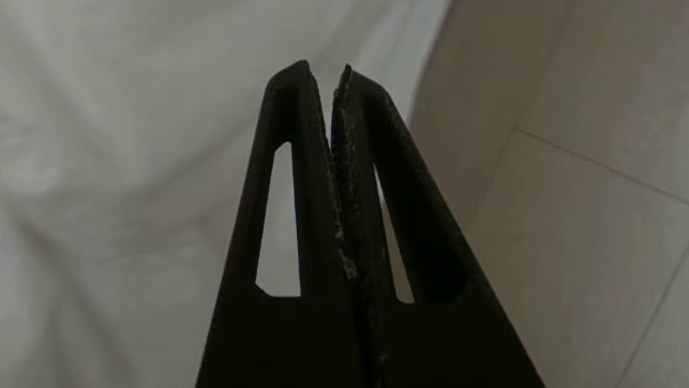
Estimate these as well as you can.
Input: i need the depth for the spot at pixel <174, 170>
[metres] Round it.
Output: 0.25
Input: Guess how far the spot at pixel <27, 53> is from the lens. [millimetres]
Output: 223
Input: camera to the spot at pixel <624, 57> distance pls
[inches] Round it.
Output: 30
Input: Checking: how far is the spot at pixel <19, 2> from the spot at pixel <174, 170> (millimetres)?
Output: 81
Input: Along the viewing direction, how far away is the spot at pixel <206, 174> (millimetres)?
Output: 270
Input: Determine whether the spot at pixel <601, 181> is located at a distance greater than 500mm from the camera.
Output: yes
